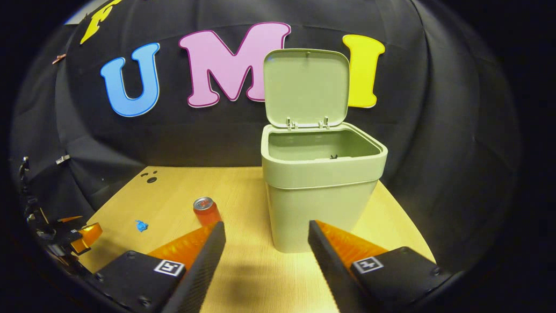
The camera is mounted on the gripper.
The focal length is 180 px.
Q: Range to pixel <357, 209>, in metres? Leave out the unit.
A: 0.28
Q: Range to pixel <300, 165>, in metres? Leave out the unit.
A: 0.22
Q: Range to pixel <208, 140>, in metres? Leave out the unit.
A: 0.62
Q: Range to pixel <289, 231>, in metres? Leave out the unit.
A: 0.30
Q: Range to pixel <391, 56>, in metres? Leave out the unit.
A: 0.42
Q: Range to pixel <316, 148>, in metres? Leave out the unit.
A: 0.42
